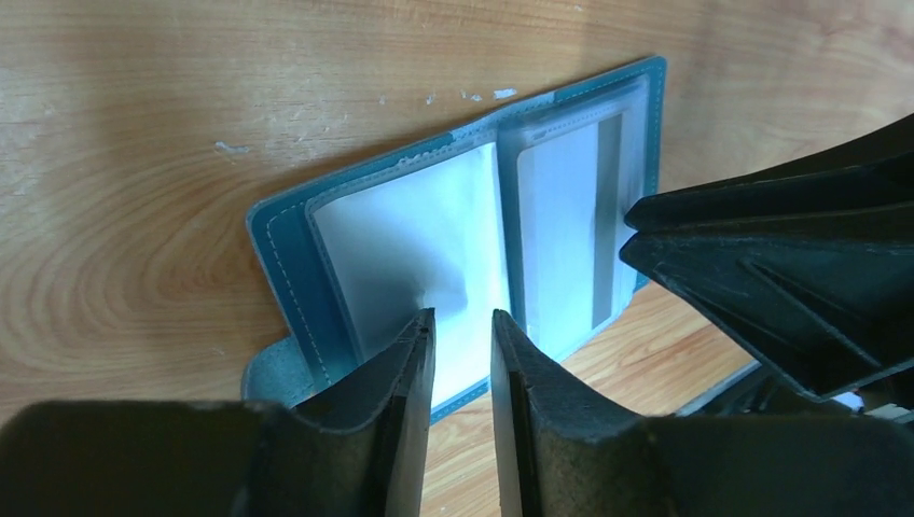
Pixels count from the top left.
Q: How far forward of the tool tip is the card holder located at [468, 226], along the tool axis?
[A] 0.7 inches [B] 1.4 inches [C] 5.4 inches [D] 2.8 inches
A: [A] 0.7 inches
